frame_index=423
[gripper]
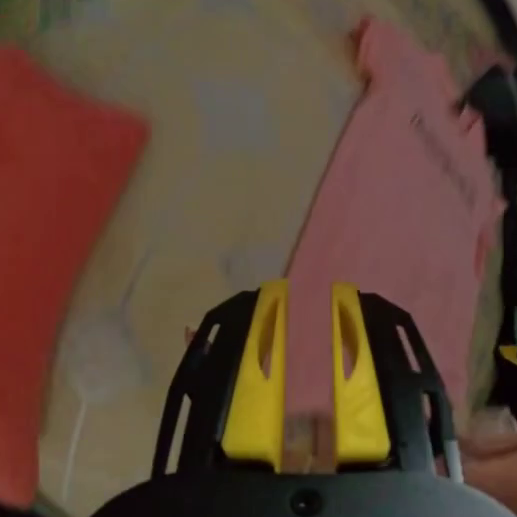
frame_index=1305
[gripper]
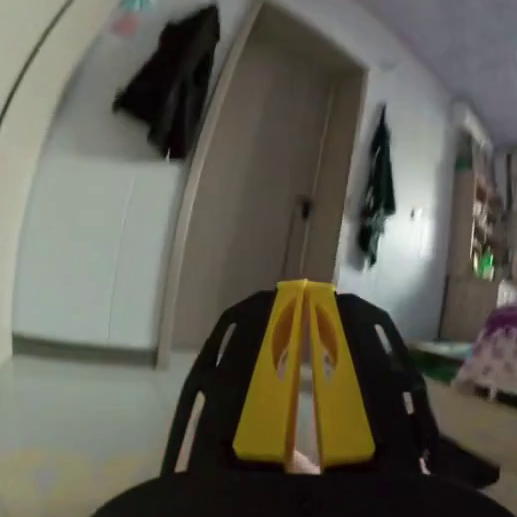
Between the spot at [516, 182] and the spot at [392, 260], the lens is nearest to the spot at [392, 260].
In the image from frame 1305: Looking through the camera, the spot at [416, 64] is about 239.2 cm away.
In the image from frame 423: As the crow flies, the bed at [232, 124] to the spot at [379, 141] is 24.0 cm.
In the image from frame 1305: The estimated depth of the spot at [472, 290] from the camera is 241.7 cm.
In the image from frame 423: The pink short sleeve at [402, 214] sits 42.4 cm from the camera.
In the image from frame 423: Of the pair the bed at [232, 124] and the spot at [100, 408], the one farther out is the bed at [232, 124].
